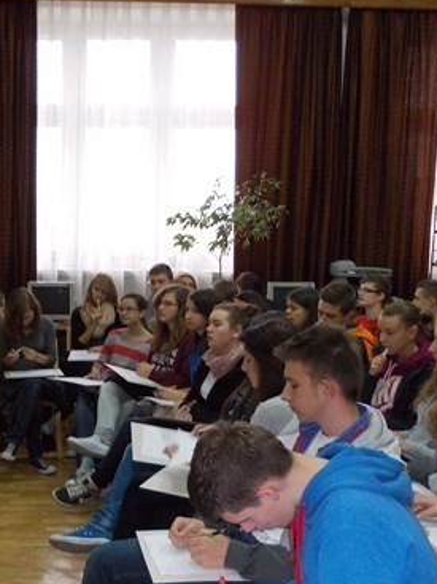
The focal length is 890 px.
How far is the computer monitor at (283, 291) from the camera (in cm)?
717.2
